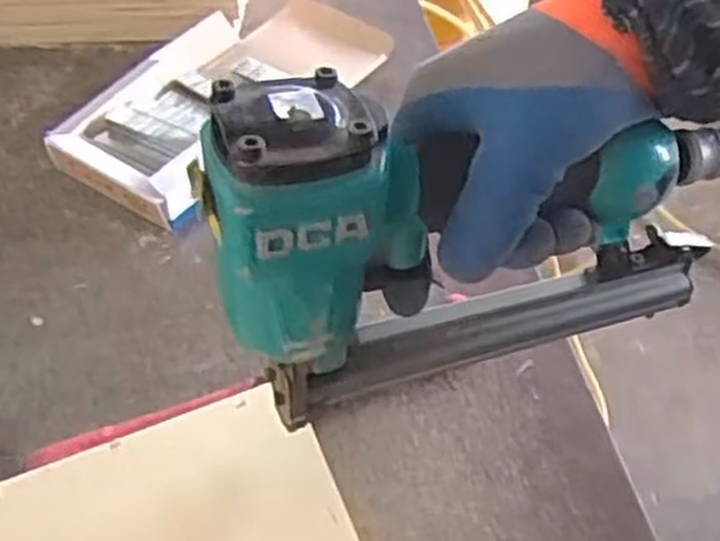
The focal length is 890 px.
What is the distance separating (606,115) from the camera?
1.071ft

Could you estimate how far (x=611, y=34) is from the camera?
31.8 cm

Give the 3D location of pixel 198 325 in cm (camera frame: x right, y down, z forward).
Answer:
(-10.5, 3.6, 62.0)

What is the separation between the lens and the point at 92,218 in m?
0.696

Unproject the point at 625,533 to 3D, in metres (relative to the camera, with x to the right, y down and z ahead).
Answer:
(0.158, 0.156, 0.519)

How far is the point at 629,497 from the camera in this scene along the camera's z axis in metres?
0.534

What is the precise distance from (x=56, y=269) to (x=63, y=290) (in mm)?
21

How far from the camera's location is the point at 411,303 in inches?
14.98

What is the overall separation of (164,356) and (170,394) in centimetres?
3.2

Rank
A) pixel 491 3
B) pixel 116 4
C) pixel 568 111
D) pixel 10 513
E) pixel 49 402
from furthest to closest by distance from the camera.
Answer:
pixel 491 3, pixel 116 4, pixel 49 402, pixel 10 513, pixel 568 111

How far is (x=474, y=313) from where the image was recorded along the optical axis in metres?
0.407

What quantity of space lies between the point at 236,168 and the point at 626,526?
1.169 feet

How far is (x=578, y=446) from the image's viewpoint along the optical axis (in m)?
0.556

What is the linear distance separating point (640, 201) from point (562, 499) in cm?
23.7

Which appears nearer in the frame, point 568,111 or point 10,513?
point 568,111

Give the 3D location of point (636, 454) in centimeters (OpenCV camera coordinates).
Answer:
(42.9, 28.4, 134.6)

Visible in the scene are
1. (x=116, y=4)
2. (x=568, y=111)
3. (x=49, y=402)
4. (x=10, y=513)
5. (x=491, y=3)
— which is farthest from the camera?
(x=491, y=3)

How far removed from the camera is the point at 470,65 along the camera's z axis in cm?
33.3

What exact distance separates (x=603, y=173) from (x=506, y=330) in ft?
0.299

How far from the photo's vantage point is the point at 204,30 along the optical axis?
800 millimetres

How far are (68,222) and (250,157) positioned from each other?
0.445 meters

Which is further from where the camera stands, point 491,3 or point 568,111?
point 491,3
